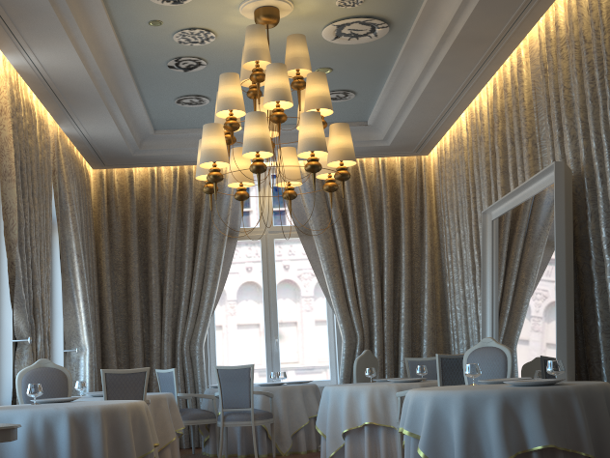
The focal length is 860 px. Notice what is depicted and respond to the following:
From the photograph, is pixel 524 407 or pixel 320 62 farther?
pixel 320 62

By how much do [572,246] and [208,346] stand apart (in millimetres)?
6698

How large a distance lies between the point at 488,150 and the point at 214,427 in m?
4.76

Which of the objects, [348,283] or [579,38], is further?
[348,283]

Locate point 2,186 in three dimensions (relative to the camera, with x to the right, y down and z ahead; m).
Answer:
(-2.98, -0.42, 8.29)

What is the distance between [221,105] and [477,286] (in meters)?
4.65

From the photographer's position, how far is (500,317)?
8.83 meters

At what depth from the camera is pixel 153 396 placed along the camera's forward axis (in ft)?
29.1

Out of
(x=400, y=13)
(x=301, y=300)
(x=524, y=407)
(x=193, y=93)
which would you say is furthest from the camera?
(x=301, y=300)

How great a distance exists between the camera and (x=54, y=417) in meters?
6.00

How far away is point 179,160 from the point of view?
12.2m

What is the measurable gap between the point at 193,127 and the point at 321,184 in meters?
2.21

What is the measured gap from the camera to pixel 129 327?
474 inches

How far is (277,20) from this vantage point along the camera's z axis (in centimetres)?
780

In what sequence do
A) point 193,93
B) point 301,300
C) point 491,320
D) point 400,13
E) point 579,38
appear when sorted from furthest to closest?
point 301,300 → point 193,93 → point 491,320 → point 400,13 → point 579,38

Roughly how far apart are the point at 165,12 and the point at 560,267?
4.14 metres

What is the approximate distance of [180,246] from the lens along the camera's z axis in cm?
1247

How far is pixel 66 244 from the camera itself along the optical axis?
10.7m

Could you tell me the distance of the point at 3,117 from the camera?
823 centimetres

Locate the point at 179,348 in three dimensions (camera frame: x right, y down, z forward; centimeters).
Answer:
(-178, 169, 1201)

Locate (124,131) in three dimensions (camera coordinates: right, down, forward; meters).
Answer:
(-2.30, -1.24, 10.83)

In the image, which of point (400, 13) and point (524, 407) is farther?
point (400, 13)

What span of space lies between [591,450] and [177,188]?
8.00 m
